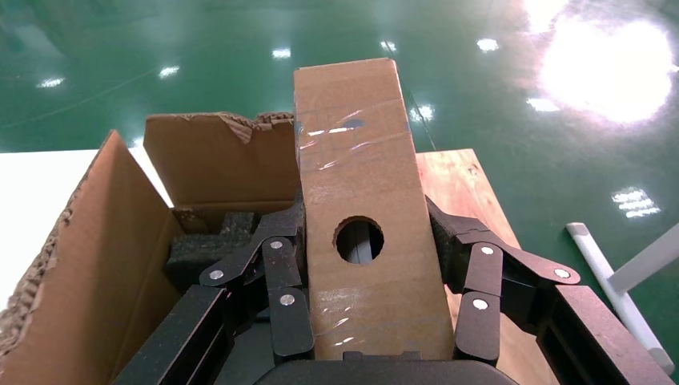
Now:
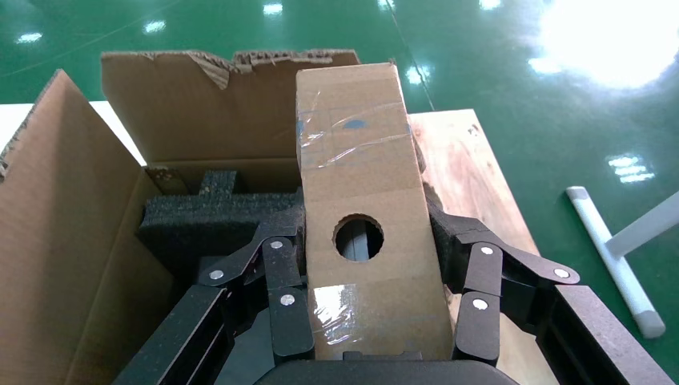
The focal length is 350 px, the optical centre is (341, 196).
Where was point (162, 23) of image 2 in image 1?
[177, 68]
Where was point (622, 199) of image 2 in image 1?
[622, 235]
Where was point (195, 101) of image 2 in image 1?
[222, 153]
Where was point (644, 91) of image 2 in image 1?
[636, 130]
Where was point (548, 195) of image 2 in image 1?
[548, 232]
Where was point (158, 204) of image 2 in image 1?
[183, 242]
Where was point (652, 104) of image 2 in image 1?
[646, 143]
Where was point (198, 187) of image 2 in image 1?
[219, 227]
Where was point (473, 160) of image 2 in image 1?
[474, 198]
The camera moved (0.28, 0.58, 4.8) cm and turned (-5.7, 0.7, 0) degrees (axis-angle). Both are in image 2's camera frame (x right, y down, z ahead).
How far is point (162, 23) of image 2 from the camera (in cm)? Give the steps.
Match in image 1: (177, 68)
Lens distortion: small
Corrected for the turn = (177, 68) rotated by (5.7, -0.7, 0) degrees = (165, 26)
Disparity in x = 165 − 162 = 3 px, too small to triangulate
Depth by eye ≈ 154.2 cm
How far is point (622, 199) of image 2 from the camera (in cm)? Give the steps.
Match in image 1: (622, 235)
Lens distortion: small
Corrected for the turn = (622, 235) rotated by (5.7, -0.7, 0) degrees = (613, 200)
Disparity in x = 613 − 622 = -9 px, too small to triangulate
Depth by eye ≈ 136.4 cm
